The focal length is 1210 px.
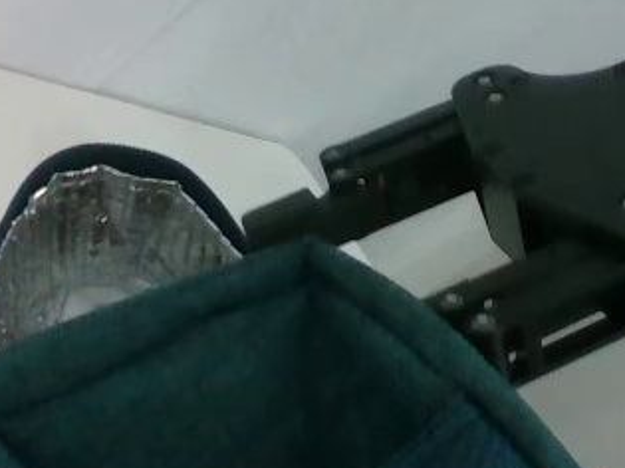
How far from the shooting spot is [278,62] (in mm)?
761

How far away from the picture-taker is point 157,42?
661 mm

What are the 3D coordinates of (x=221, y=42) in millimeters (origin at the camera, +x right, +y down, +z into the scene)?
(-51, -108, 698)

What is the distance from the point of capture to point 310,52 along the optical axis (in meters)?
0.769

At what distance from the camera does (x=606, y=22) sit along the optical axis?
102.2 cm

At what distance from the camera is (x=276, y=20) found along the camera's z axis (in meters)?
0.710

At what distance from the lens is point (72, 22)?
602 millimetres

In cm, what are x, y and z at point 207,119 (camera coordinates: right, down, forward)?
(-6.7, -7.3, 78.4)

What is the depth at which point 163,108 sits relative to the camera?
73.8 centimetres

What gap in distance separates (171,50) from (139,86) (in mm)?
32

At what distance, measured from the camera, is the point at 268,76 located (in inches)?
30.31

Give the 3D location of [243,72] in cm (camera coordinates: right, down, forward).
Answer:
(-4.2, -9.8, 74.6)

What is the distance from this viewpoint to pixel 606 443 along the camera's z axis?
1.537 m
